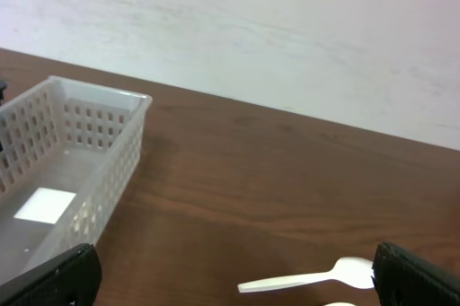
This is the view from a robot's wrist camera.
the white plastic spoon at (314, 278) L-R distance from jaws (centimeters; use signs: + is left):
-8.4
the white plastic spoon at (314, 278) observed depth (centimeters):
29.4
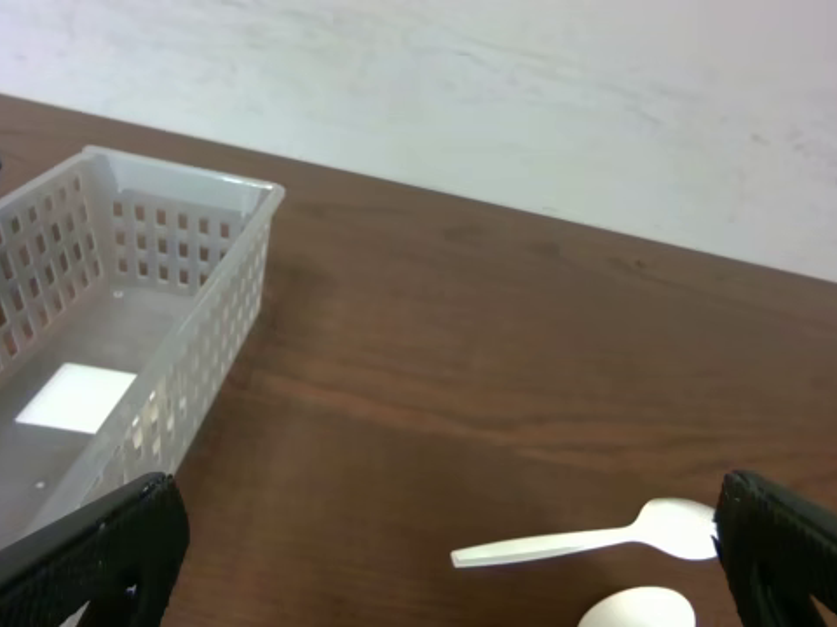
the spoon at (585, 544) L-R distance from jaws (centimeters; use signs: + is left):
-7.4
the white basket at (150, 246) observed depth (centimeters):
36.2
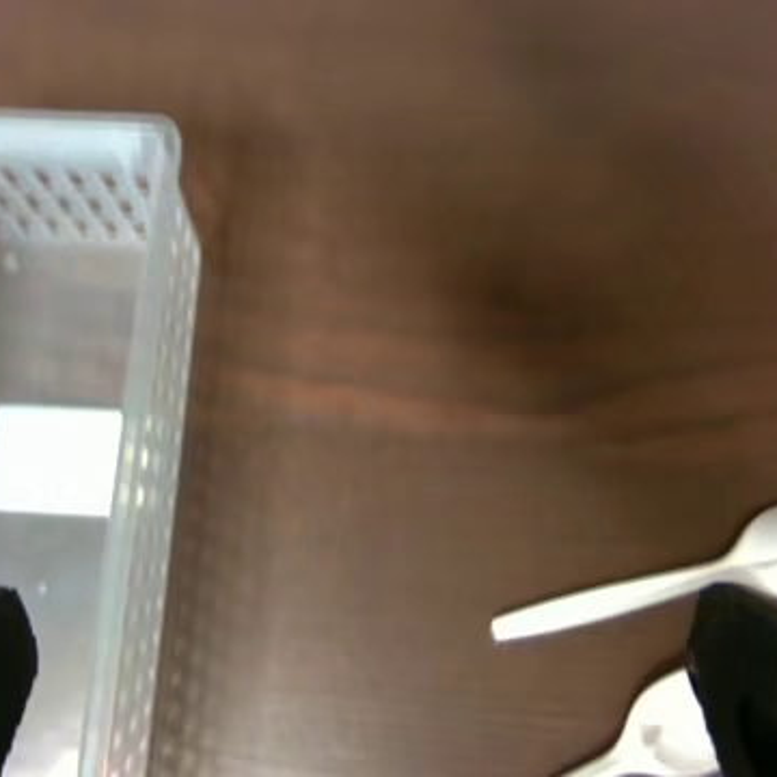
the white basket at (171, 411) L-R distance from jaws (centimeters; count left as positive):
7.2
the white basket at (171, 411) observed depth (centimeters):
28.3
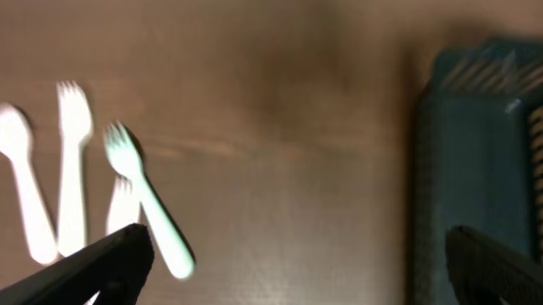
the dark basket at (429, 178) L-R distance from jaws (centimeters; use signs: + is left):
-11.7
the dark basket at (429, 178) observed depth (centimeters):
27.3
